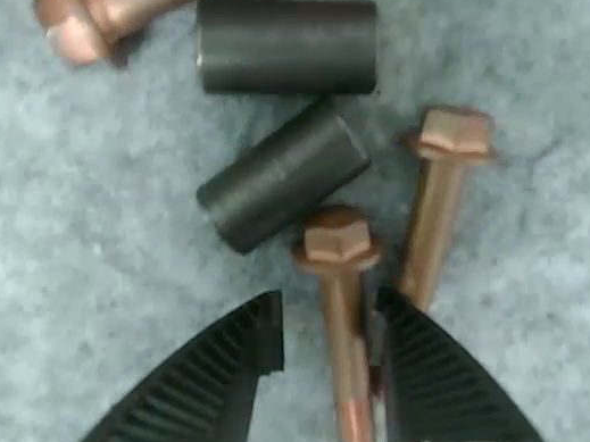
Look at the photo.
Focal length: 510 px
Give me the direct distance from the copper hex-head bolt at pixel (x=346, y=403) to the surface at (x=437, y=102). Answer: 77 millimetres
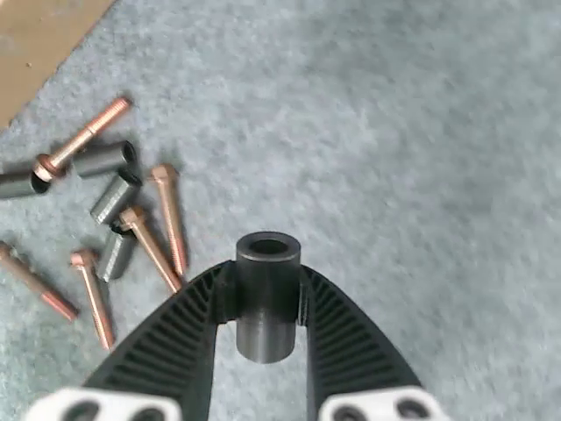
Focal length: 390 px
Give me the direct distance from the black sleeve at pixel (x=268, y=302) to the surface at (x=243, y=38). Answer: 179 millimetres
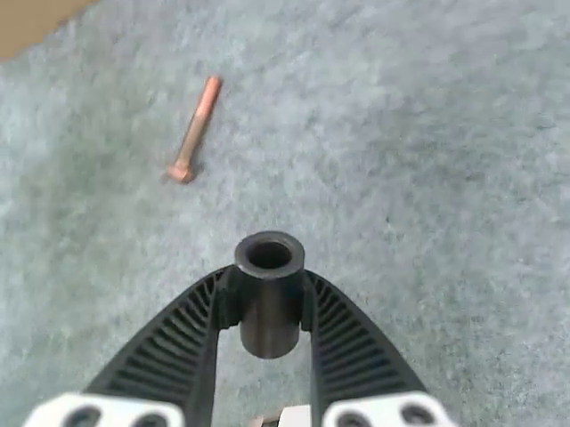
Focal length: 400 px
Give me the direct distance from the bolt at pixel (x=194, y=143) to the surface at (x=498, y=194). Answer: 199 millimetres
